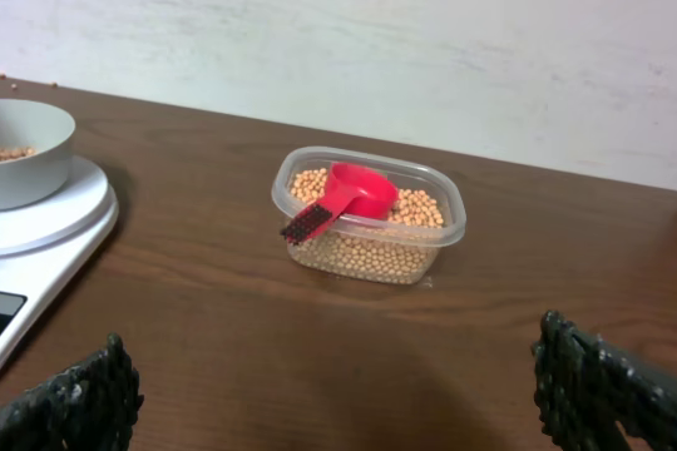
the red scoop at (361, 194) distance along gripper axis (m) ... 0.235
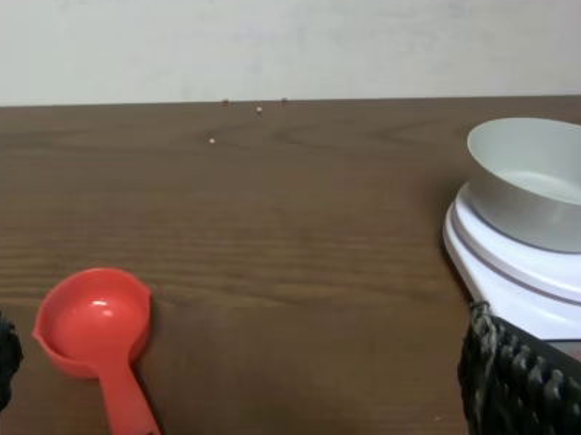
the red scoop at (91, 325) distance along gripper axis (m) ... 0.148
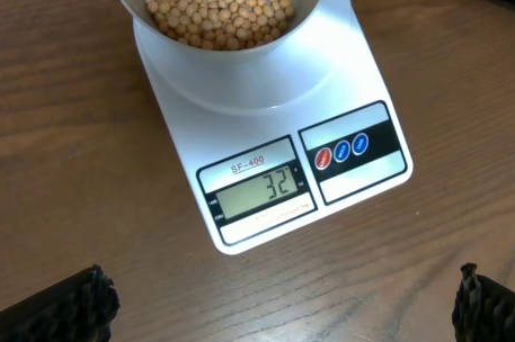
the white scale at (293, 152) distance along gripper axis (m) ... 0.157
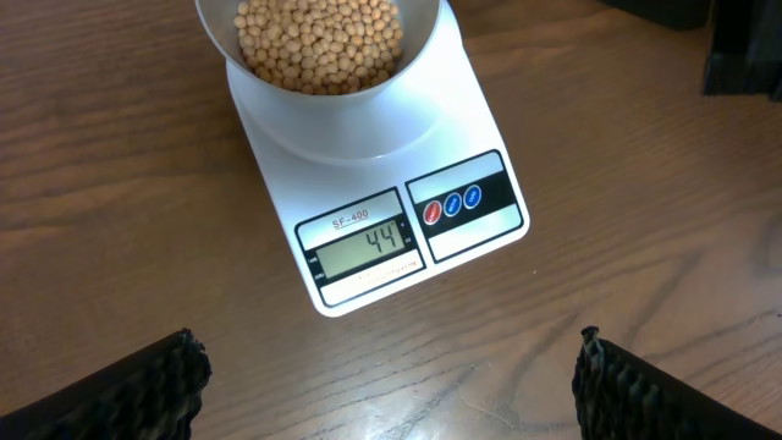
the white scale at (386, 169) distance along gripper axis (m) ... 0.166
